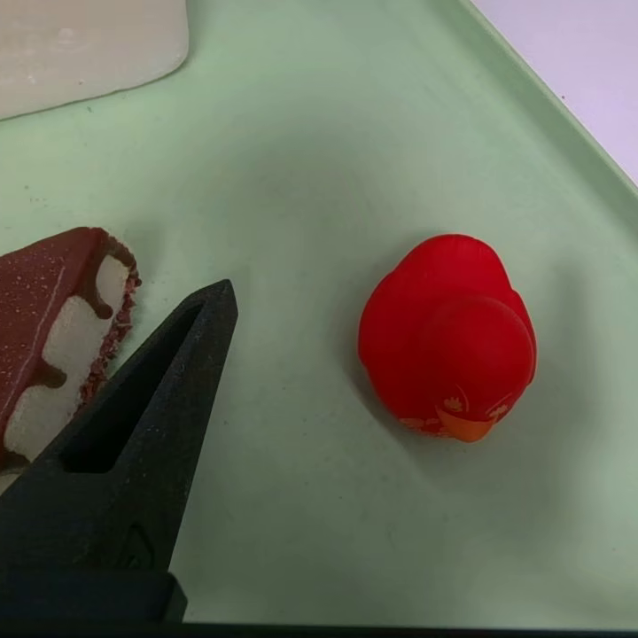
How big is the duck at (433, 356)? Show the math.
Real size: about 4.5 cm
Opposite edges: (384, 406), (510, 281)
Apparent size = sqrt((510 - 384)^2 + (406 - 281)^2) = 177 px
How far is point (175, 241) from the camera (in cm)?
15.2
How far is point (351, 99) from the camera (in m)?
0.179
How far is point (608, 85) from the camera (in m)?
0.212
